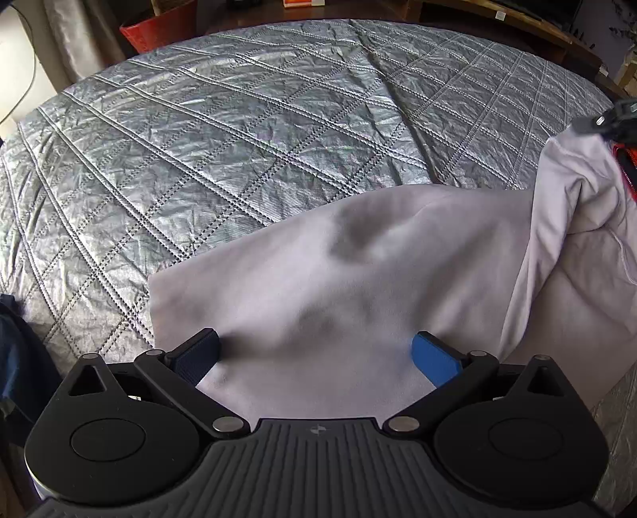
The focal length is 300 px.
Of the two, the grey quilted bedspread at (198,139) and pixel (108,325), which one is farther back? grey quilted bedspread at (198,139)
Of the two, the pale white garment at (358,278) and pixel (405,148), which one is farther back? pixel (405,148)
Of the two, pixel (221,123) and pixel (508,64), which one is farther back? pixel (508,64)
